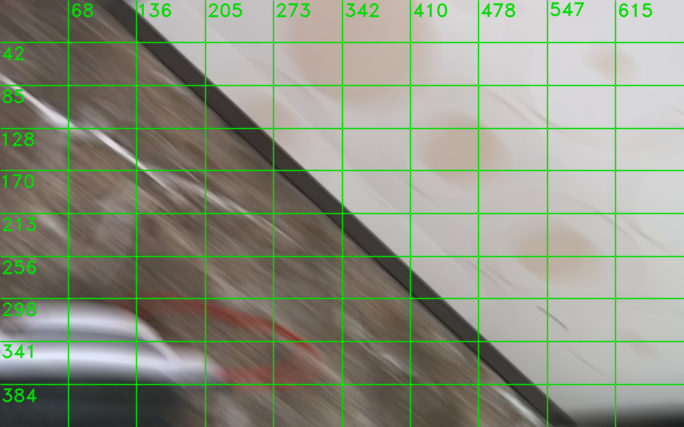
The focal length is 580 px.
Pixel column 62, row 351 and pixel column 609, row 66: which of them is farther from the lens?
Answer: Pixel column 609, row 66.
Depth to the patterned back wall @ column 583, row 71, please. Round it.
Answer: Approximately 38 cm.
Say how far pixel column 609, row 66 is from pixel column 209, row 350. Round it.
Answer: Approximately 29 cm.
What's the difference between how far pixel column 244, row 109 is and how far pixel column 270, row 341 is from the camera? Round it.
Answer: Approximately 8 cm.
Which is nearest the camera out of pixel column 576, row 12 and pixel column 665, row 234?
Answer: Pixel column 576, row 12.
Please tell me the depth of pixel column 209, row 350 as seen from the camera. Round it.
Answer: Approximately 37 cm.
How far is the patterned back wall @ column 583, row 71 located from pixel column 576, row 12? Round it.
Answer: Approximately 4 cm.
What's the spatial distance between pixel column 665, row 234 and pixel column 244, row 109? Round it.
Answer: Approximately 32 cm.
